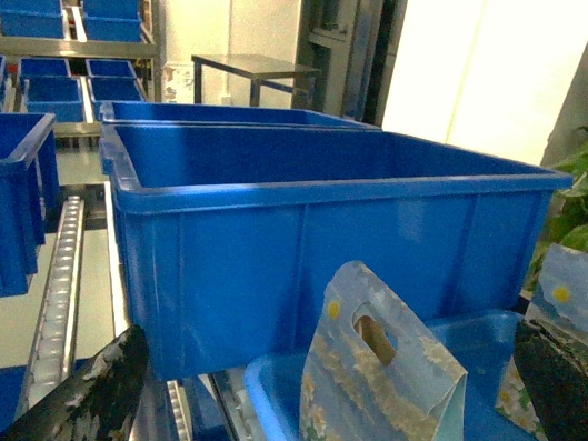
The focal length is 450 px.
depth to the spot at pixel (198, 309): 351 millimeters
distance from the spot at pixel (550, 389) to the spot at pixel (198, 309): 294 millimeters
lens-to-spot at pixel (338, 214) distance: 372 millimeters
sensor-to-spot at pixel (409, 357) distance: 222 millimeters
